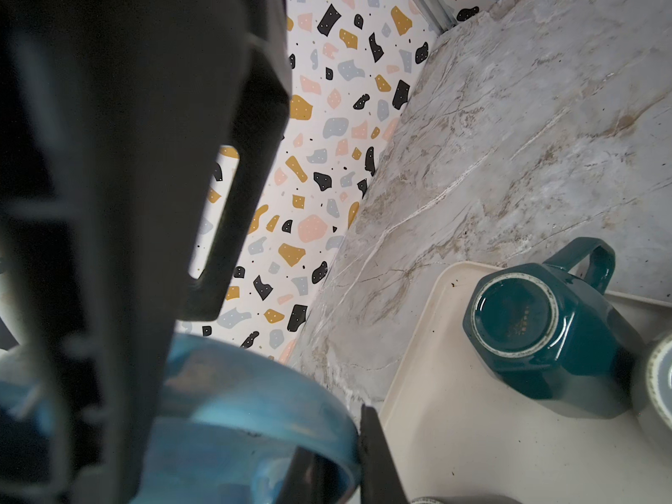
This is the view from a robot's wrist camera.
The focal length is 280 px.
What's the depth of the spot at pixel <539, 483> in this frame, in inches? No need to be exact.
Seen from the camera, the spot at pixel <539, 483> lies at a depth of 8 in.

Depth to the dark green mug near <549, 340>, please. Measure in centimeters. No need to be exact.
The dark green mug near <549, 340> lies at roughly 14 cm from the camera.

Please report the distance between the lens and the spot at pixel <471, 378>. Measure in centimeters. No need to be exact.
From the lens, the spot at pixel <471, 378> is about 27 cm away.

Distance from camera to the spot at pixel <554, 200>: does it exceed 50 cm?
no

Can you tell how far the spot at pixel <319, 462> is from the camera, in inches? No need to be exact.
From the lens, the spot at pixel <319, 462> is about 3 in away.

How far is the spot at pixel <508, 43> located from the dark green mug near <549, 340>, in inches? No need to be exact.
The spot at pixel <508, 43> and the dark green mug near <549, 340> are 18 in apart.

